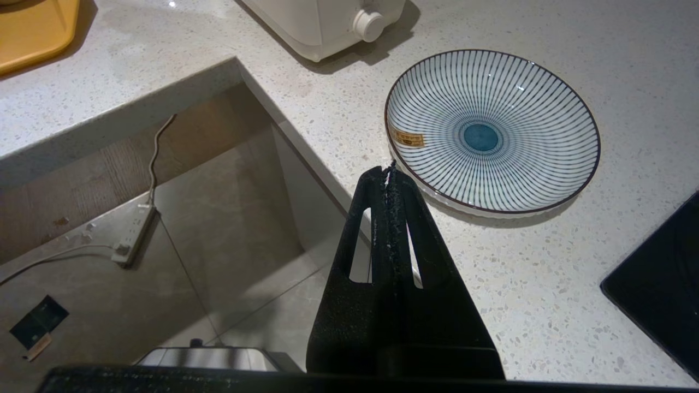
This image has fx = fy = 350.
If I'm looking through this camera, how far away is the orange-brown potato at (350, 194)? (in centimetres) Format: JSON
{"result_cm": null}

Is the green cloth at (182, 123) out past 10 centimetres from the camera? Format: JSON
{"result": null}

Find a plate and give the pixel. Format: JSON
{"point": [491, 131]}

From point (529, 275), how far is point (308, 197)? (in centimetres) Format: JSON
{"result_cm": 41.6}

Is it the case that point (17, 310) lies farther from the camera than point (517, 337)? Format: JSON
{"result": true}

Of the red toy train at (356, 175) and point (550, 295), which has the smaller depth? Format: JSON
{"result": null}

